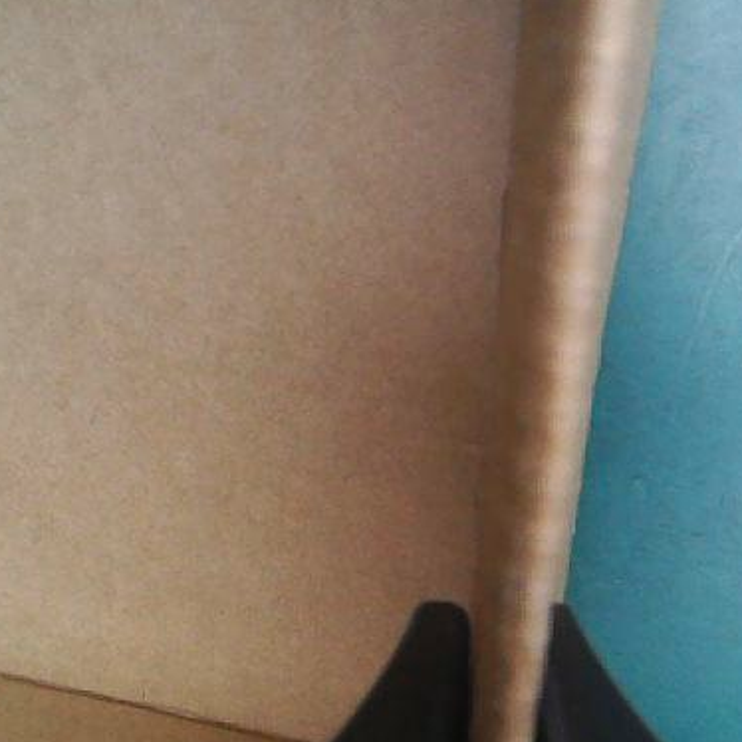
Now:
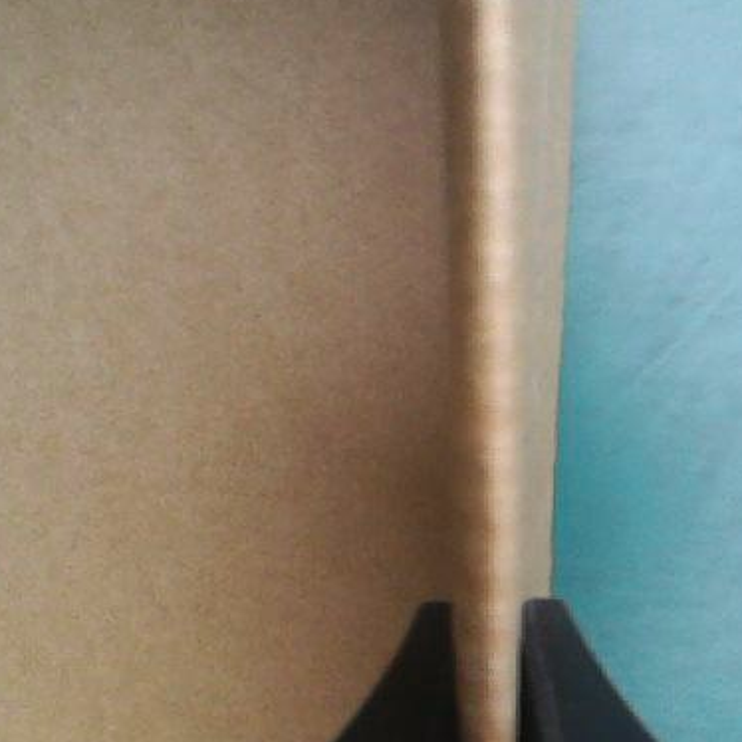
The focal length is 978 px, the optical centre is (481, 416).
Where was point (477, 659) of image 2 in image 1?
moved
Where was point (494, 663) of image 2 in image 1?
moved
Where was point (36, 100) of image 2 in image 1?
out of view
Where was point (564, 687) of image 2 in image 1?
on the gripper
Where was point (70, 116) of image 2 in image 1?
out of view
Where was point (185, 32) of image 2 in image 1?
out of view
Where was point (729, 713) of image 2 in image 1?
out of view
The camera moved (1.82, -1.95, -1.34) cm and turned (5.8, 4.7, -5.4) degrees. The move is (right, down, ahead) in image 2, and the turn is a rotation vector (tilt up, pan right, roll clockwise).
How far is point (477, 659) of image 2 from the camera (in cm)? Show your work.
Match in image 1: it moved, so can't triangulate
Depth: about 9.3 cm
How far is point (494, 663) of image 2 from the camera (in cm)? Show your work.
Match in image 1: it moved, so can't triangulate
Depth: about 9.3 cm
